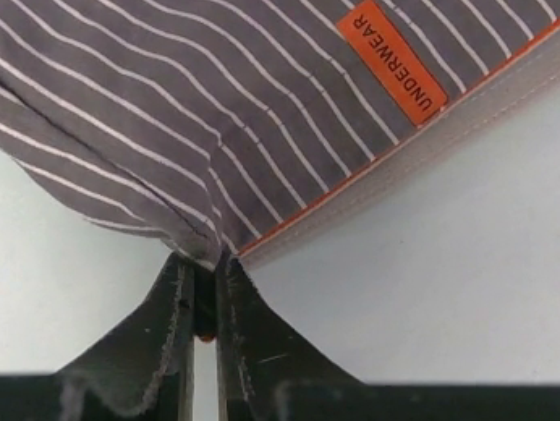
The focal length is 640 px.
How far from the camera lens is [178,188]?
154 mm

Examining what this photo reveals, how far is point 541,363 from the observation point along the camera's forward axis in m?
0.179

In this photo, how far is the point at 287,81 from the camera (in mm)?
157

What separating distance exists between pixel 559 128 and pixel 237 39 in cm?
8.8

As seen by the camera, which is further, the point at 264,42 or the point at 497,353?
the point at 497,353

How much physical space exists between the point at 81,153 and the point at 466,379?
12.0 cm

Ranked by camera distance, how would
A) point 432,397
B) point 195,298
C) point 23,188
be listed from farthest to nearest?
1. point 23,188
2. point 195,298
3. point 432,397

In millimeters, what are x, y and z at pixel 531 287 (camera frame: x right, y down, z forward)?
(67, 20, 175)

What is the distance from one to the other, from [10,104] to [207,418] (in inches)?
3.77

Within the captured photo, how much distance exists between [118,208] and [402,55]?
0.262 ft

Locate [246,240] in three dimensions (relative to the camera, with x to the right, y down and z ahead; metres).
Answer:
(-0.009, 0.008, 0.160)

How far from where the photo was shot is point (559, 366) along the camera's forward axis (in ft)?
0.591

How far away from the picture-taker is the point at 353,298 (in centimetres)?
16.7

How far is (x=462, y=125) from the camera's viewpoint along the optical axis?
0.169 meters

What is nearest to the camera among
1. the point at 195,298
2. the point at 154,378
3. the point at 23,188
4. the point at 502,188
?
the point at 154,378

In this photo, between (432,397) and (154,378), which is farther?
(154,378)

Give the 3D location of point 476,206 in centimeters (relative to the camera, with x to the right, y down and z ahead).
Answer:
(5.1, -0.1, 17.0)

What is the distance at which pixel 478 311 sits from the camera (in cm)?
17.4

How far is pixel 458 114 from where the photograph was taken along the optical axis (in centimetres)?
16.7

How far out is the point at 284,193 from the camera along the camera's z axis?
0.523 ft

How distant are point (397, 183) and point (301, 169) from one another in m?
0.027

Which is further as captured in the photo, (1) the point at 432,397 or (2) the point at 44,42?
(2) the point at 44,42

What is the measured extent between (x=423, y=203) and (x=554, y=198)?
0.113 feet
